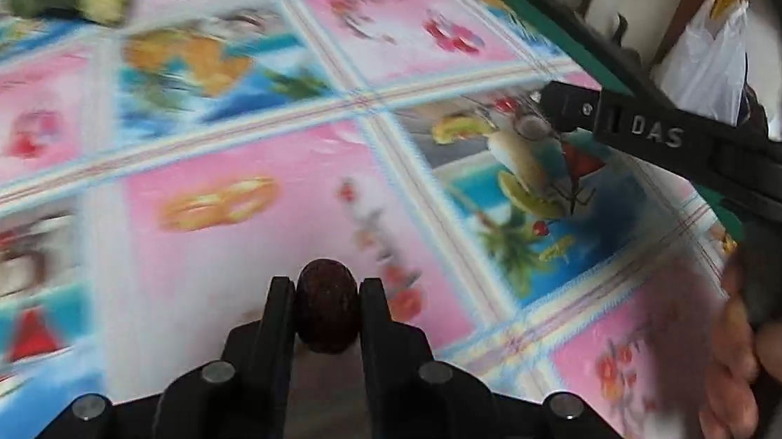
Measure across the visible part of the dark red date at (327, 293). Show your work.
Real size ~ 2.7 cm
Endpoints: (327, 259), (327, 354)
Apparent size = 354 - 259 = 95 px
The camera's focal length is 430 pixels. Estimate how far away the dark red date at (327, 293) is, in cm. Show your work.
Distance = focal length * real size / apparent size = 430 * 2.7 / 95 = 12.2 cm
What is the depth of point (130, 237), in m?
0.174
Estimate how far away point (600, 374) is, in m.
0.138
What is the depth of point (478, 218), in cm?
18.9
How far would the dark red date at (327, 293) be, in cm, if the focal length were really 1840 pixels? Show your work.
Distance = focal length * real size / apparent size = 1840 * 2.7 / 95 = 52.3 cm
